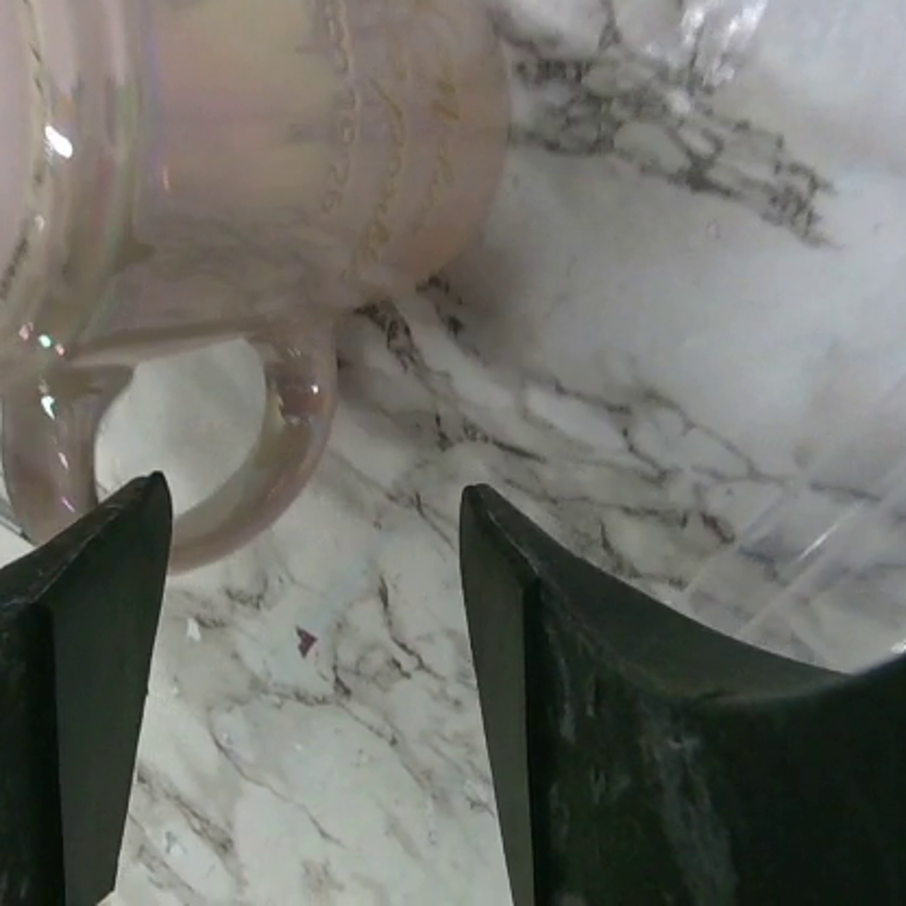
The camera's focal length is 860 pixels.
To carry something from the handle over to the mug, which direction in the camera image does the arm travel, right or left?
left
Suppose the mug is dragged straight away from the handle. Which way does it move in the camera's view, left or right?
left
If the photo were flipped upside down, which of the mug or the handle would end up nearer the top edge?
the handle
With fake shallow focus locked on the nearest part of the scene, which of the mug or the handle would look crisper?
the mug
